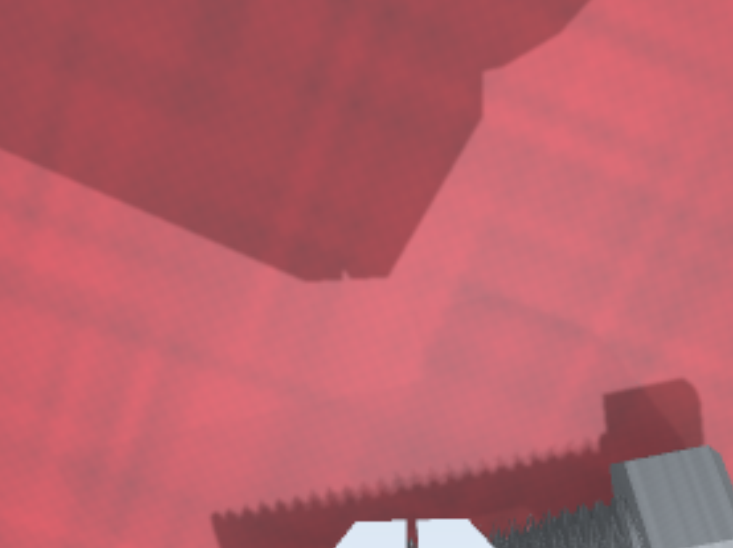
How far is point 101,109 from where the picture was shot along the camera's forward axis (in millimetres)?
131

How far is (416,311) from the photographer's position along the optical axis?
0.455ft

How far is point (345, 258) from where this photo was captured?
5.37 inches

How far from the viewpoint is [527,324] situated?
0.457 feet

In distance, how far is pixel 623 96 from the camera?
0.130 metres
